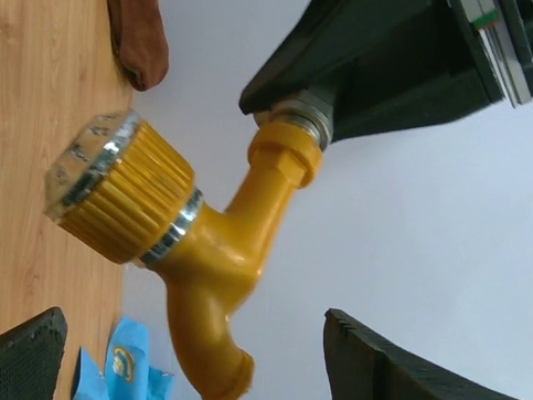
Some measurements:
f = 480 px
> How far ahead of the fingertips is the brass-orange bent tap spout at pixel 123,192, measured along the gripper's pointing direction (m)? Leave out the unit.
0.007
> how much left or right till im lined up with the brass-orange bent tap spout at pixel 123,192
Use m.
0.017 left
